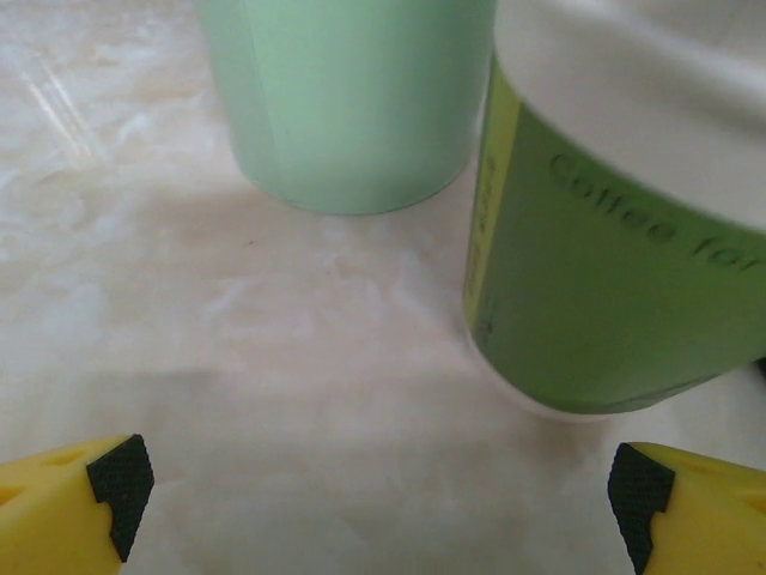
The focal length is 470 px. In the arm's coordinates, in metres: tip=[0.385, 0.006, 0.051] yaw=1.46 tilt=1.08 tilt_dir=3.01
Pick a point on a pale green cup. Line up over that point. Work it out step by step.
Pale green cup: pixel (347, 102)
Where the gripper would land: (372, 503)
Offset right in the image ~ -0.010 m
Offset up in the image ~ 0.099 m
Image right, in the arm's axes = (cos(yaw), sin(yaw)) = (cos(1.46), sin(1.46)) = (0.111, 0.994)
Image up, in the arm's axes = (-sin(yaw), cos(yaw)) = (-0.994, 0.111)
Move = offset right * image right + offset up * image up = -0.010 * (0.111, 0.994) + 0.099 * (-0.994, 0.111) = (-0.100, 0.001) m
New position = tip + move = (0.385, 0.006) + (-0.100, 0.001) = (0.285, 0.007) m
Distance to move = sqrt((-0.100)**2 + 0.001**2) = 0.100 m
Lined up already (within 0.02 m)? 0.100 >= 0.02, so no
